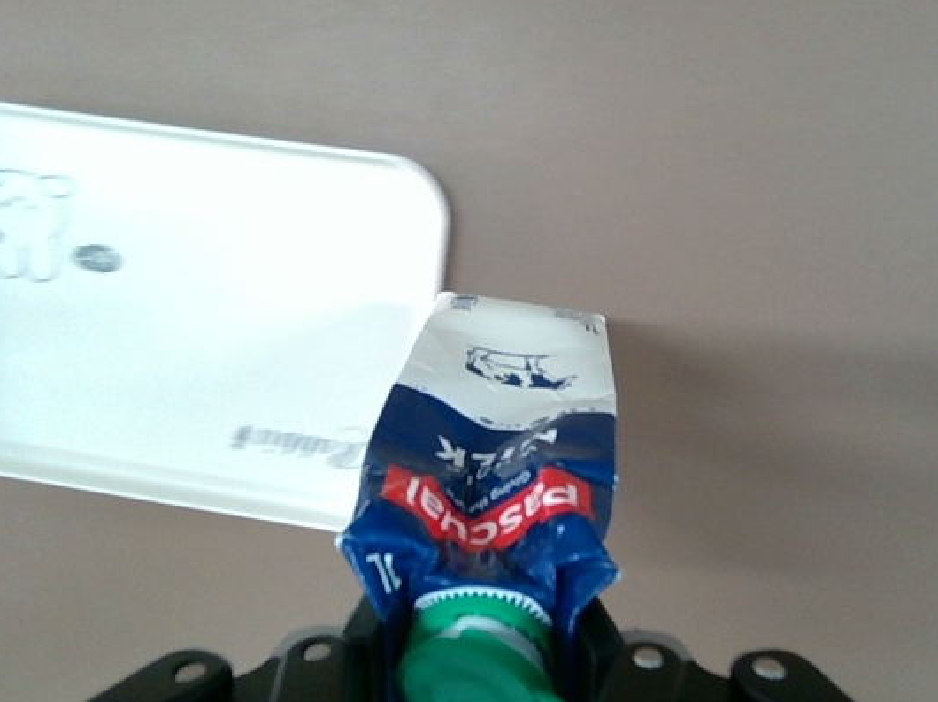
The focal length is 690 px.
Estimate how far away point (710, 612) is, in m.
0.414
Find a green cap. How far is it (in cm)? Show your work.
Pixel: (471, 676)
Edge pixels: (399, 666), (547, 680)
Size in the image = sqrt((547 - 399)^2 + (680 - 666)^2) = 149 px
True size: about 2.6 cm
Distance = focal length * true size / size in the image = 690 * 2.6 / 149 = 12.0 cm
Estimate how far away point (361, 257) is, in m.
0.377
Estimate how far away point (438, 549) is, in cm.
12.8
